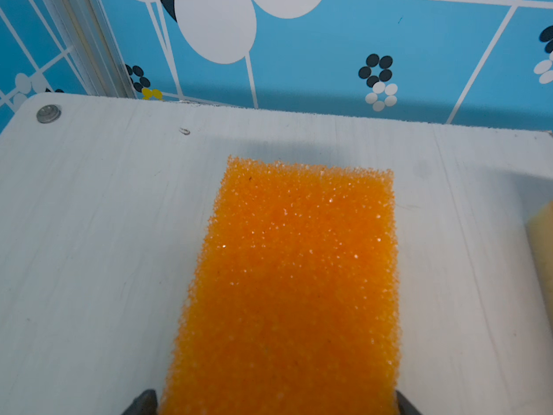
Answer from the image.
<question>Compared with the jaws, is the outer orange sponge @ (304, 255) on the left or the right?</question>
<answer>Horizontally, the outer orange sponge @ (304, 255) is offset from the gripper to the right.</answer>
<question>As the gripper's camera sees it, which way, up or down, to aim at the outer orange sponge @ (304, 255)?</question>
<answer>As shown by the wrist cam, the gripper reaches the outer orange sponge @ (304, 255) in aim by moving up.</answer>
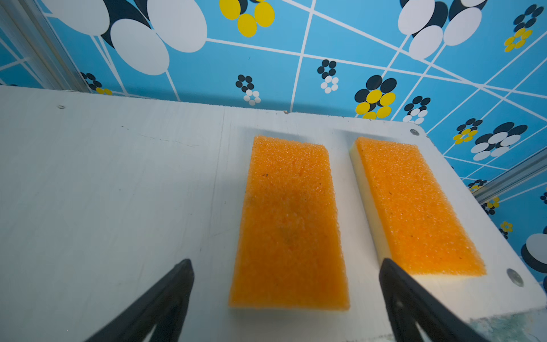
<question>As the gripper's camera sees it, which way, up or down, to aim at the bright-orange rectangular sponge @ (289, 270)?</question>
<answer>As shown by the wrist cam, the gripper reaches the bright-orange rectangular sponge @ (289, 270) in aim by moving down.</answer>
